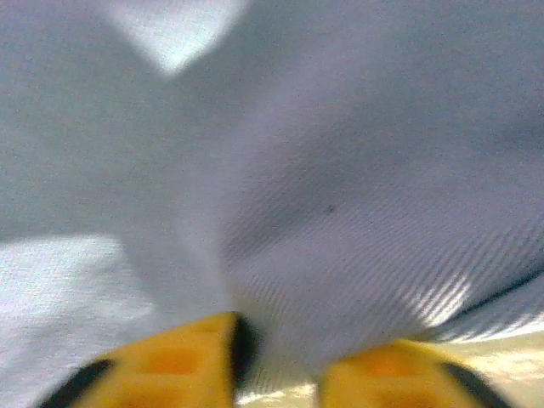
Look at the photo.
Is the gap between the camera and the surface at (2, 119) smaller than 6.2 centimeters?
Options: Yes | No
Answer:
No
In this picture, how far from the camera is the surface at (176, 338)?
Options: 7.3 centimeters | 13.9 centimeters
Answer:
7.3 centimeters
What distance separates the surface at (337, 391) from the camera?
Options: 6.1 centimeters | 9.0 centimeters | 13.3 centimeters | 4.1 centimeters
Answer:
6.1 centimeters
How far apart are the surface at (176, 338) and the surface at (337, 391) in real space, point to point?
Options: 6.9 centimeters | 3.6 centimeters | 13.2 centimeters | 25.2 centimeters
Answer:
3.6 centimeters
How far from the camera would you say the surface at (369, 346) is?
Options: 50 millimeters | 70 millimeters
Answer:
70 millimeters
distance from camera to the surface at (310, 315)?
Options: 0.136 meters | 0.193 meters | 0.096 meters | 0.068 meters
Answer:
0.068 meters
